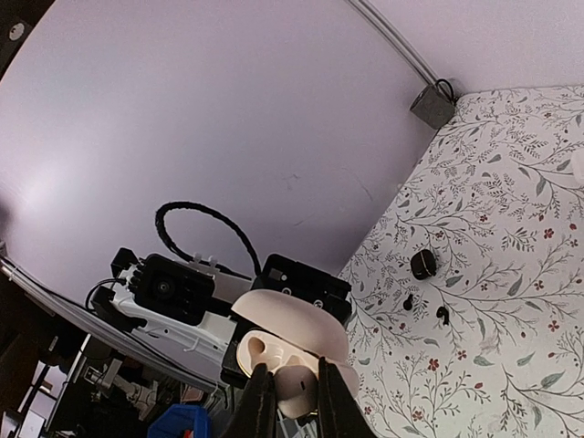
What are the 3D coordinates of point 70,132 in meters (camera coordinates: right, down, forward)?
(-0.483, -0.183, 0.540)

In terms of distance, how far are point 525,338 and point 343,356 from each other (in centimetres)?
34.3

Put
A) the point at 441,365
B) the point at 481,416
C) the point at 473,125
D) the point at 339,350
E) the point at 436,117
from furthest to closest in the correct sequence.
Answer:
the point at 436,117 → the point at 473,125 → the point at 441,365 → the point at 481,416 → the point at 339,350

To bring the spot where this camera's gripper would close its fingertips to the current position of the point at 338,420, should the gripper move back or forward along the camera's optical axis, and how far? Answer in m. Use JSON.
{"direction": "back", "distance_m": 0.033}

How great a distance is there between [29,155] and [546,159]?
3.347 ft

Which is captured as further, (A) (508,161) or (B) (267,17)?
(B) (267,17)

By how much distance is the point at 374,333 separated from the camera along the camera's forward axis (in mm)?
510

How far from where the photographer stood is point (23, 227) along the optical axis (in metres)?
0.545

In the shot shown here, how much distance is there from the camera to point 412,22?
1.933 feet

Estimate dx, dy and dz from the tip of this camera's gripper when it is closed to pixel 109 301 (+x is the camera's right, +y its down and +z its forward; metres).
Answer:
(-0.171, 0.026, 0.154)

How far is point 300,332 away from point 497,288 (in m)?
0.394

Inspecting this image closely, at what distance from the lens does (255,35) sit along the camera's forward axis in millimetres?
606

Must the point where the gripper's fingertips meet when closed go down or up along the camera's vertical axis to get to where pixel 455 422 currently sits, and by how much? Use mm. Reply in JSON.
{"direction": "down", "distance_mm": 204}

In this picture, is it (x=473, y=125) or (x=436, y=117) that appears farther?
(x=436, y=117)

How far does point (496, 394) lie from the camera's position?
0.910 feet

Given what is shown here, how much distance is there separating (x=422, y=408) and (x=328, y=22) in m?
0.788

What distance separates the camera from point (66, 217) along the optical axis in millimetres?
576

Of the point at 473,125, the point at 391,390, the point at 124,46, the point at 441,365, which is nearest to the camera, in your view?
the point at 441,365

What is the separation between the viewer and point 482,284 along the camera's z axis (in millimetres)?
392

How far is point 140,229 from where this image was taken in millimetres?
634

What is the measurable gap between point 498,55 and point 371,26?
1.065ft

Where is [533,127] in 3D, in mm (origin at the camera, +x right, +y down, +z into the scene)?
(447, -167, 444)

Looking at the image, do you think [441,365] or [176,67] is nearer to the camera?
[441,365]

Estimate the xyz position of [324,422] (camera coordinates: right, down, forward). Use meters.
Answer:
(0.007, 0.048, 0.062)

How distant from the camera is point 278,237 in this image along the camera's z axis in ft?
2.385

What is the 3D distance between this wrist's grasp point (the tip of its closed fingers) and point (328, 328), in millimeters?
19

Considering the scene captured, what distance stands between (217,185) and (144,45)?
35.6 cm
